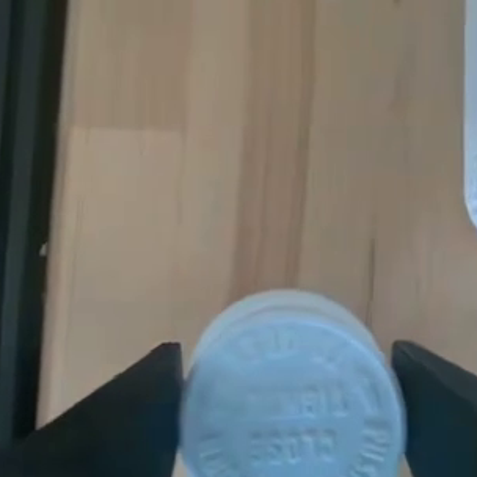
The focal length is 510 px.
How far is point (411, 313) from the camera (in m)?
0.181
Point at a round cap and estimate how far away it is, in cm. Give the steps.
Position in the image: (294, 429)
Edges: (181, 416), (404, 416)
Span in the image = 404 - 181 = 223 px
True span ≈ 3.9 cm
Distance = focal length · true span / span in the image = 510 · 3.9 / 223 = 8.9 cm
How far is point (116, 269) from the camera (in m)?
0.190
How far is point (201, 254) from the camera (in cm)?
18.7
